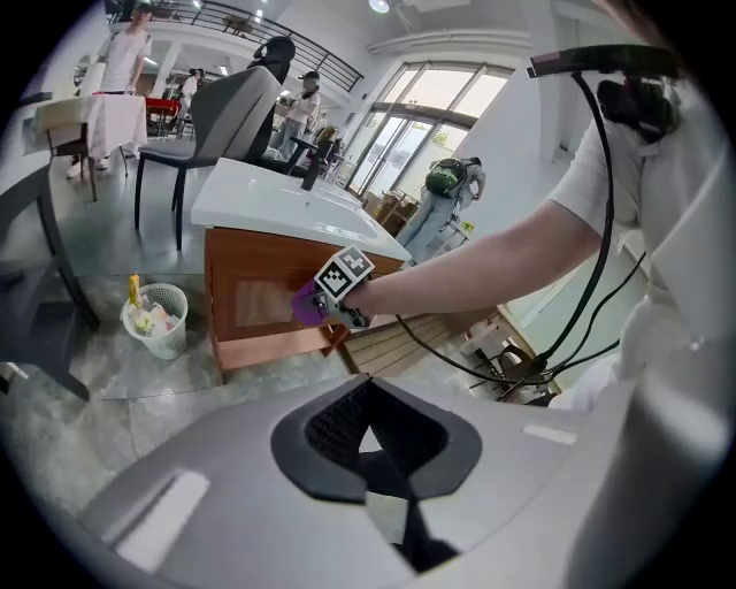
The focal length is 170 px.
Which one is more in the foreground, the point at (244, 398) or the point at (329, 328)? Tell me briefly.
Looks like the point at (244, 398).
How far is the point at (339, 138) to the point at (373, 209)? Tell me briefly.
Somewhere around 3.73 meters.
How far away from the viewer does the point at (351, 169) sit? Tell me briefly.
Its depth is about 4.28 meters.
